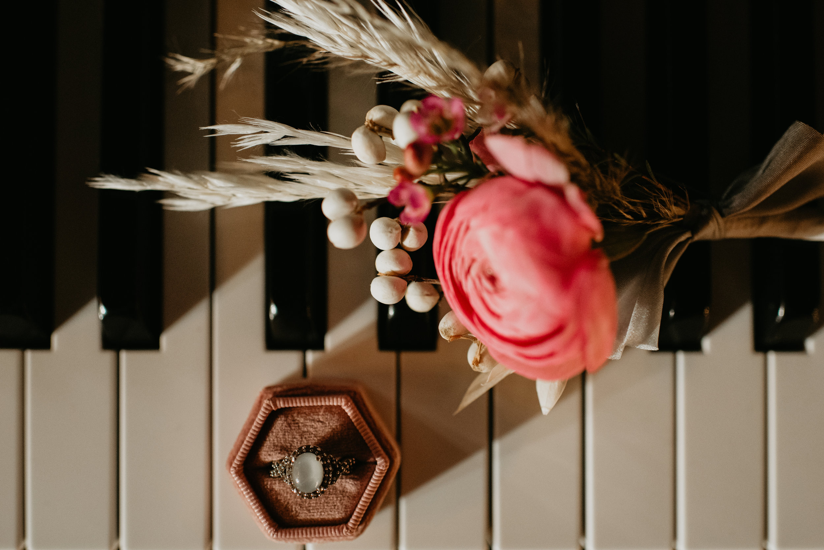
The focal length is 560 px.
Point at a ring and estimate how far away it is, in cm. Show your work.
Pixel: (310, 470)
Edge pixels: (269, 473), (351, 468)
Size in pixels = √((351 - 269)² + (473 - 468)²) = 82 px
Physical size ≈ 2.0 cm
Distance from the camera = focal length × physical size / size in pixels = 560 × 2.0 / 82 = 13.7 cm
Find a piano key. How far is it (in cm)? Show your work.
Pixel: (294, 218)
Edge pixels: (294, 50), (297, 347)
Size in pixels = √((297 - 294)² + (347 - 50)²) = 297 px
Physical size ≈ 7.7 cm
Distance from the camera = focal length × physical size / size in pixels = 560 × 7.7 / 297 = 14.5 cm
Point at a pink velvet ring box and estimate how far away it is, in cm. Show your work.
Pixel: (335, 438)
Edge pixels: (314, 382), (314, 542)
Size in pixels = 542 - 382 = 160 px
Physical size ≈ 4.0 cm
Distance from the camera = focal length × physical size / size in pixels = 560 × 4.0 / 160 = 14.0 cm
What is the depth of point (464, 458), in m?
0.152
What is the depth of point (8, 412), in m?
0.149
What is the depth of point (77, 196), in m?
0.146
